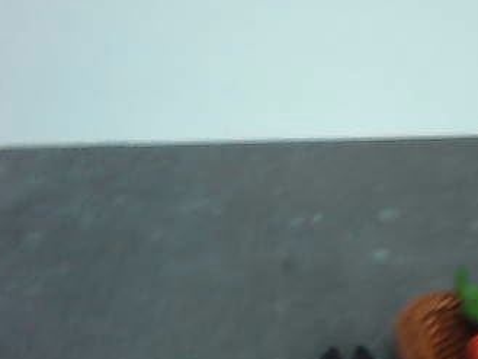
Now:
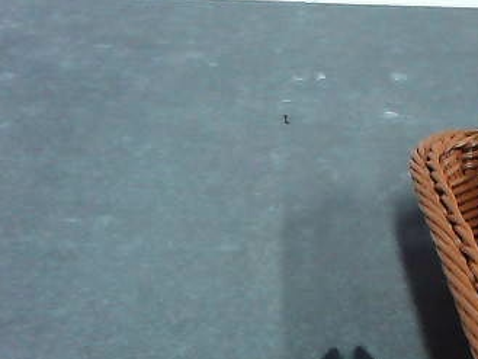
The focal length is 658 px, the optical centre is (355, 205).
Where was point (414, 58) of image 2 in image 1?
[401, 194]
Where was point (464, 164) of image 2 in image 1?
[442, 324]
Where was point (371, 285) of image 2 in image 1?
out of view
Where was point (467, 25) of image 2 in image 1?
[448, 156]
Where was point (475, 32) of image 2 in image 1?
[456, 163]
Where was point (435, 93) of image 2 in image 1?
[421, 230]
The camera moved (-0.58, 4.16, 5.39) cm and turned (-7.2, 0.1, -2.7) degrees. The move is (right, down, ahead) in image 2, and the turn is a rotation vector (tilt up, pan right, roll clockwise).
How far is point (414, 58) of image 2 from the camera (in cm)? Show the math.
In image 1: (401, 194)
Lens distortion: small
Without the rotation = (401, 194) rotated by (7.2, -0.1, 2.7) degrees = (403, 113)
Shift in y = 113 - 58 = 55 px
Pixels from centre = 113 - 205 = -92 px
Depth = (focal length * move down - pixels from centre * move ahead) / shift = (658 * 4.16 - (-92) * 5.39) / 55 = (2737.28 - (-495.88)) / 55 = 3233.16 / 55 = 58.8 cm
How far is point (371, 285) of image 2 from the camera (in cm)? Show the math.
In image 1: out of view, so can't triangulate
Depth ~ 32.9 cm
